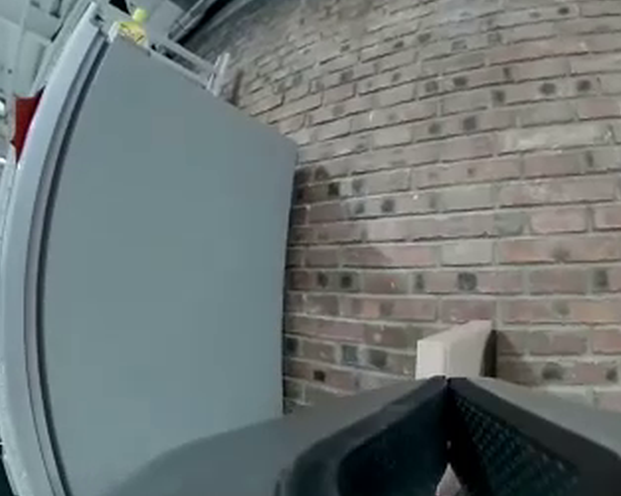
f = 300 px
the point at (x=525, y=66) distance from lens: 469 millimeters
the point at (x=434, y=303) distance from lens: 564 millimeters
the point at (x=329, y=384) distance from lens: 724 millimeters
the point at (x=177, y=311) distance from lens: 560 millimeters
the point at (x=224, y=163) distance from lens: 632 millimeters
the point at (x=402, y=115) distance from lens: 666 millimeters
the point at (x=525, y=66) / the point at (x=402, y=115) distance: 315 millimeters
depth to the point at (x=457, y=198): 551 millimeters
